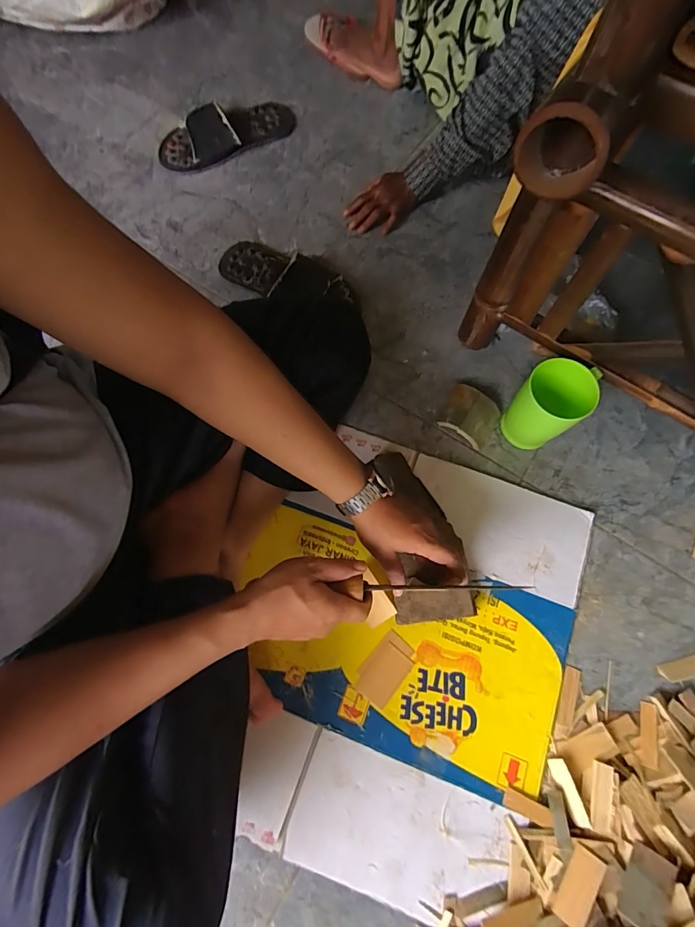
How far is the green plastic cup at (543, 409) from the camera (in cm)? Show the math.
Opposite edges: (580, 362), (519, 449)
True span ≈ 15.2 cm
Span in pixels = sqrt((580 - 519)^2 + (449 - 362)^2) = 106 px
Focal length ≈ 410 px
Depth = focal length * true span / span in pixels = 410 * 15.2 / 106 = 58.8 cm
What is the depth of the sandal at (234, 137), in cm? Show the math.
Opposite edges: (158, 160), (289, 108)
True span ≈ 28.6 cm
Span in pixels = sqrt((289 - 158)^2 + (160 - 108)^2) = 141 px
Depth = focal length * true span / span in pixels = 410 * 28.6 / 141 = 83.2 cm
